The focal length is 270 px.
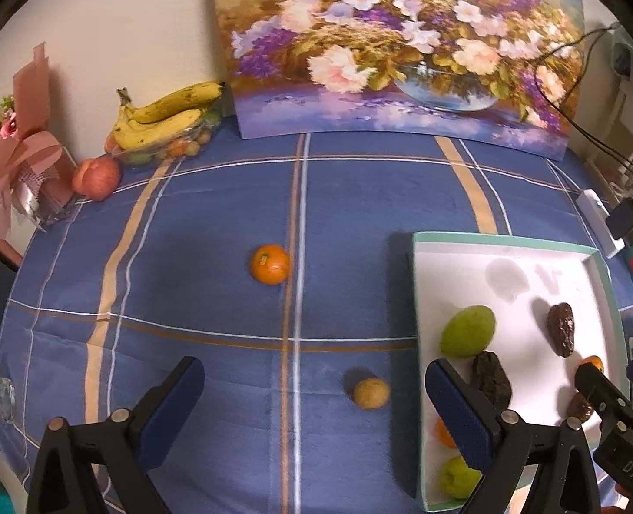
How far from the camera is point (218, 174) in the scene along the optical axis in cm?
32.9

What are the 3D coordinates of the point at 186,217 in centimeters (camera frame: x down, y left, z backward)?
(-5.1, 15.6, -29.4)

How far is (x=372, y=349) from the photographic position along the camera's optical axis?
204 millimetres

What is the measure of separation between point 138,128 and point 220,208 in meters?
0.252

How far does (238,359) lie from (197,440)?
0.276 ft

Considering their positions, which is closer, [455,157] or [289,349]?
[289,349]

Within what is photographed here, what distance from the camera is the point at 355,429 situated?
171 millimetres

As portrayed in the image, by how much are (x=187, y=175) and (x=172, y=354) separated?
9.80 inches

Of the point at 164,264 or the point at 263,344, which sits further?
the point at 164,264

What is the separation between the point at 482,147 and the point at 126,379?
55.9 centimetres

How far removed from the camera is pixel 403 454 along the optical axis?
0.512 feet

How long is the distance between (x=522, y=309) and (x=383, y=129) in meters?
0.301

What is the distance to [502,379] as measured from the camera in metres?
0.153

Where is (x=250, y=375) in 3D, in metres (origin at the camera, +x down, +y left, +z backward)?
(0.096, 0.054, -0.198)

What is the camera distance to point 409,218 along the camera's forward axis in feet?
0.869

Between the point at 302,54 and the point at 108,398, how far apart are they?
0.466m

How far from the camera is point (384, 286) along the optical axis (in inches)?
9.11

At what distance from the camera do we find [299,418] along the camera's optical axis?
178 millimetres

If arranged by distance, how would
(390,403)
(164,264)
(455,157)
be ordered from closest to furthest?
(390,403) → (164,264) → (455,157)

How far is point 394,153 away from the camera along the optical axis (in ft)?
1.070

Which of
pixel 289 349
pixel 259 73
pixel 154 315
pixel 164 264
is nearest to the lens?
pixel 289 349

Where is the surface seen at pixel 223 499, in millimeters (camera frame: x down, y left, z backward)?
(194, 76, -139)
